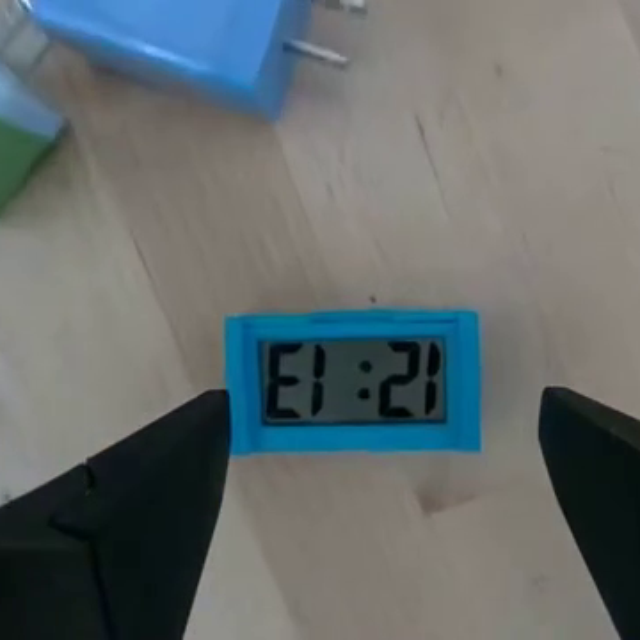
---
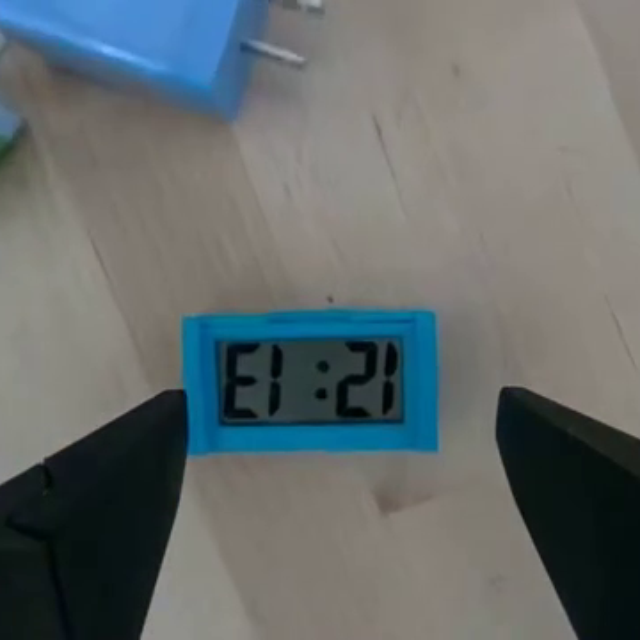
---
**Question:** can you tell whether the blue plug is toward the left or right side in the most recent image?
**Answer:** left

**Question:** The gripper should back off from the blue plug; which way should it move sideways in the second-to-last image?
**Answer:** right

